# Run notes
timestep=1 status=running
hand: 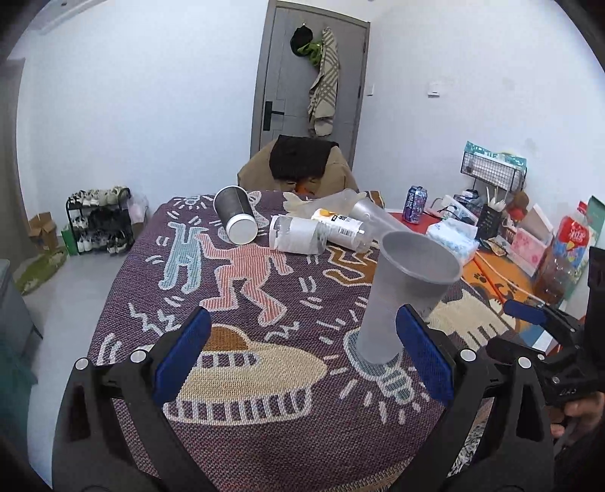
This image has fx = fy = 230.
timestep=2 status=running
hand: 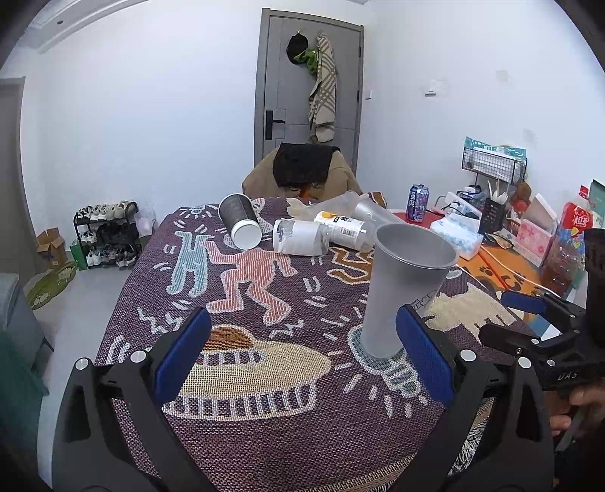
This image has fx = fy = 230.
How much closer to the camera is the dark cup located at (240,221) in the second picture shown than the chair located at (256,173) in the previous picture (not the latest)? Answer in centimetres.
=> 67.1 centimetres.
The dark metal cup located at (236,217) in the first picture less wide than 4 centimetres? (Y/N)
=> N.
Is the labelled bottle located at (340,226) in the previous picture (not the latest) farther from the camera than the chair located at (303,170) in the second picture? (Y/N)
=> N.
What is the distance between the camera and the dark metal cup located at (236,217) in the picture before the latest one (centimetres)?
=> 42.9 centimetres.
